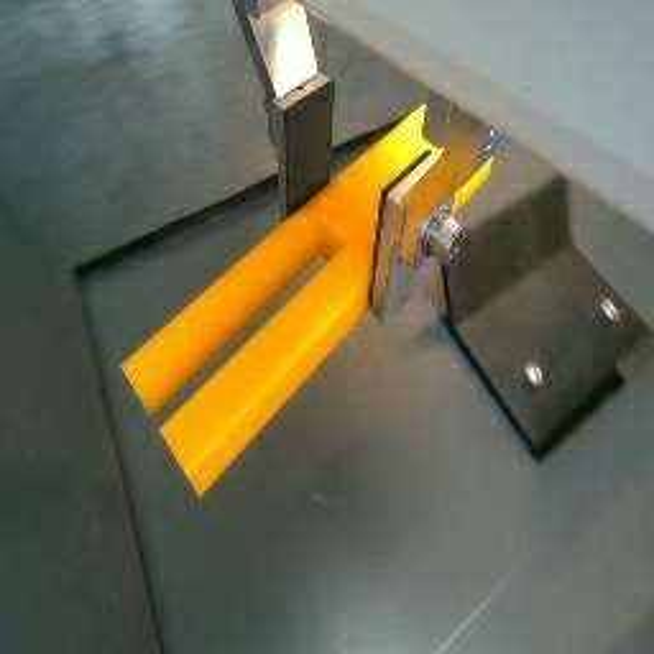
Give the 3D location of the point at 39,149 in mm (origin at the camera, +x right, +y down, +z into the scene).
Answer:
(-174, -84, 246)

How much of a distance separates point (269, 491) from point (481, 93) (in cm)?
18.6

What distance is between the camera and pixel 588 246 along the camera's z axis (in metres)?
0.307

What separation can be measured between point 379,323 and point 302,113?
0.152m

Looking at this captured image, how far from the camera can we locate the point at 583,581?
0.204m

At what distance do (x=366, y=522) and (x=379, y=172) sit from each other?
0.441 feet

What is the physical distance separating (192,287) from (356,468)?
0.140 metres

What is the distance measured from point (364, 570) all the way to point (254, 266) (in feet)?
0.438

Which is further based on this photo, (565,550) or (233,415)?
(565,550)

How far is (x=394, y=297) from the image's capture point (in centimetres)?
12.7

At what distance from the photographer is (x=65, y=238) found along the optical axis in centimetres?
25.6

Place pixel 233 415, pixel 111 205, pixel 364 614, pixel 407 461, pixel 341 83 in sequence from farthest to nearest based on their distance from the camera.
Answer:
pixel 341 83, pixel 111 205, pixel 407 461, pixel 364 614, pixel 233 415

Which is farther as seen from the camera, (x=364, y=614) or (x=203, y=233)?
(x=203, y=233)

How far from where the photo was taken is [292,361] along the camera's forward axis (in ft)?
0.384

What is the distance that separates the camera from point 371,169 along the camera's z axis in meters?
0.155

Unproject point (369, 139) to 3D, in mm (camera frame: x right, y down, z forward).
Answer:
(43, -123, 344)

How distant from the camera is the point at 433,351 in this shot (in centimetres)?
25.9

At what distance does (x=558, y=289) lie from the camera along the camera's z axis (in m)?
0.277

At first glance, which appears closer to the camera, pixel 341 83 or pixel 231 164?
pixel 231 164

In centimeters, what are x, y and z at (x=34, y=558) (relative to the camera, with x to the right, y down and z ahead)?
(-11.3, 6.8, 15.7)

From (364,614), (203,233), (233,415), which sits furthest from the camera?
(203,233)

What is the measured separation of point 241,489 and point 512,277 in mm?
206

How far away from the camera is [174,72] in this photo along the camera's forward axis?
272mm
